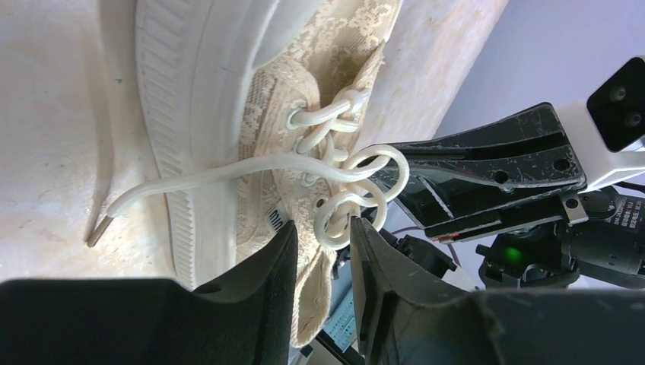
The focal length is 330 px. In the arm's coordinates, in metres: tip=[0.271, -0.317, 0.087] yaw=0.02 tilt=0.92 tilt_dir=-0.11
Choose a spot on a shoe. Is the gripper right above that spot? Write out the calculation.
Shoe: at (303, 182)
Where the gripper would land: (316, 217)
Gap right in the image: about 0.002 m
Gap up in the image: about 0.017 m
Image right, in the arm's axes = (cos(yaw), sin(yaw)) = (cos(0.02), sin(0.02)) = (1.000, 0.020)
Image up, in the arm's axes = (-sin(yaw), cos(yaw)) = (-0.020, 1.000)
Move = gap right * image right + gap up * image up = 0.002 * (1.000, 0.020) + 0.017 * (-0.020, 1.000) = (0.002, 0.017) m
Goal = tip + move = (0.271, -0.317) + (0.002, 0.017) = (0.273, -0.300) m
Distance to move = sqrt(0.002^2 + 0.017^2) = 0.017 m
Lined up (within 0.02 m)? 0.017 < 0.02, so yes
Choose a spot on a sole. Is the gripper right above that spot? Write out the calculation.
Sole: at (202, 49)
Where the gripper would land: (316, 217)
Gap right in the image: about -0.009 m
Gap up in the image: about 0.079 m
Image right, in the arm's axes = (cos(yaw), sin(yaw)) = (cos(0.02), sin(0.02)) = (1.000, 0.020)
Image up, in the arm's axes = (-sin(yaw), cos(yaw)) = (-0.020, 1.000)
Move = gap right * image right + gap up * image up = -0.009 * (1.000, 0.020) + 0.079 * (-0.020, 1.000) = (-0.011, 0.079) m
Goal = tip + move = (0.271, -0.317) + (-0.011, 0.079) = (0.260, -0.238) m
Distance to move = sqrt((-0.011)^2 + 0.079^2) = 0.080 m
Lined up (within 0.02 m)? 0.080 >= 0.02, so no
